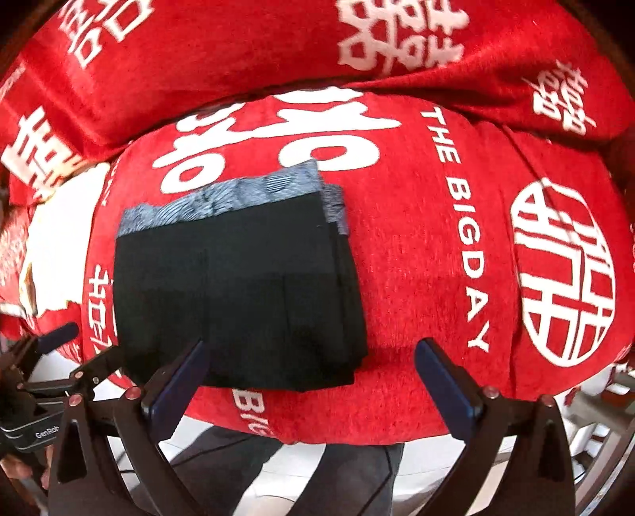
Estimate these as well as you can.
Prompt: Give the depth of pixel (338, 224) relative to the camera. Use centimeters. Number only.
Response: 21.2

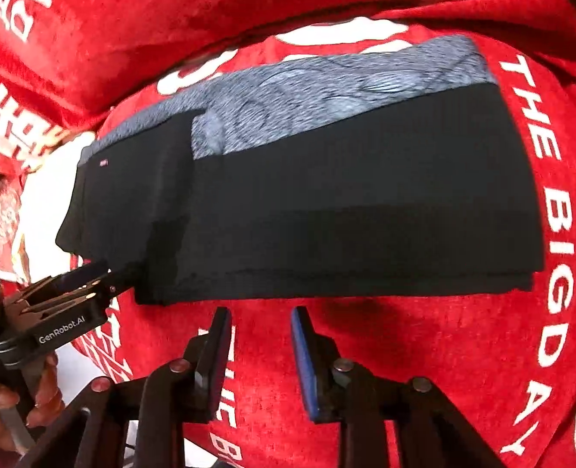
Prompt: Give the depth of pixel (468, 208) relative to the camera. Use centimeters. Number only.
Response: 11.5

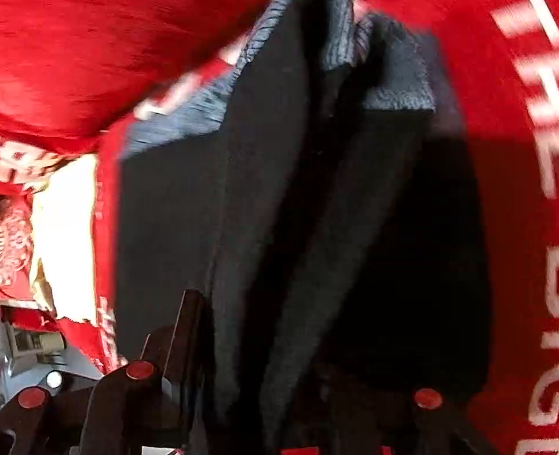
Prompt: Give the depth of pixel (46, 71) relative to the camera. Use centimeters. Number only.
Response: 27.5

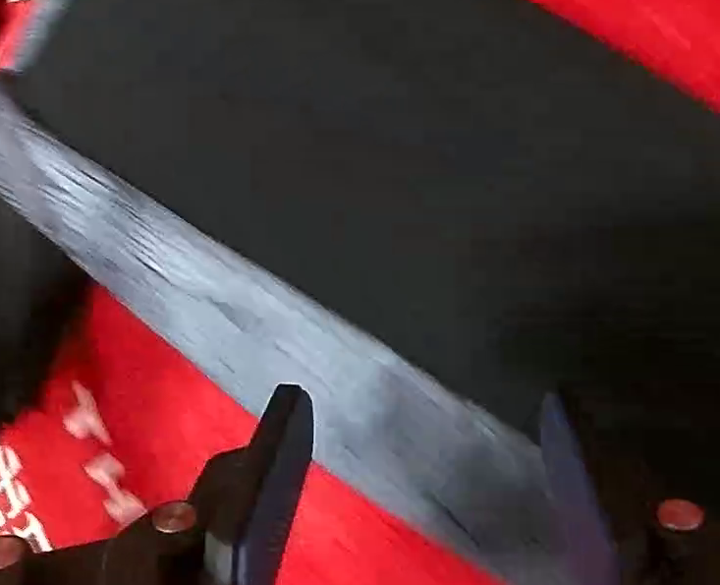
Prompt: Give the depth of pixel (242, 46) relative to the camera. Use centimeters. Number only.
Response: 18.7

